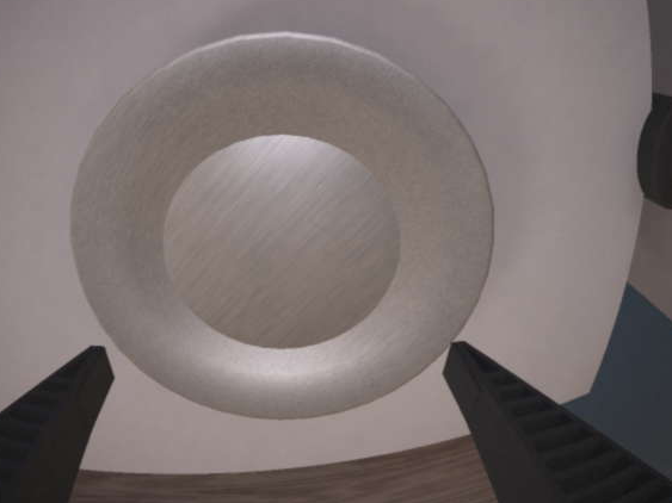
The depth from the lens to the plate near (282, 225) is 22 cm.
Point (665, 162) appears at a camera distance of 22 cm.
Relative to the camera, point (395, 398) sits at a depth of 31 cm.
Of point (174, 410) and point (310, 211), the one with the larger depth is point (174, 410).
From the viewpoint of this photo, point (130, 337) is 23 cm away.
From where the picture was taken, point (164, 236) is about 22 cm away.
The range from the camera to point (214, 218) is 22 cm.
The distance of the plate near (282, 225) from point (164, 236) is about 7 cm.
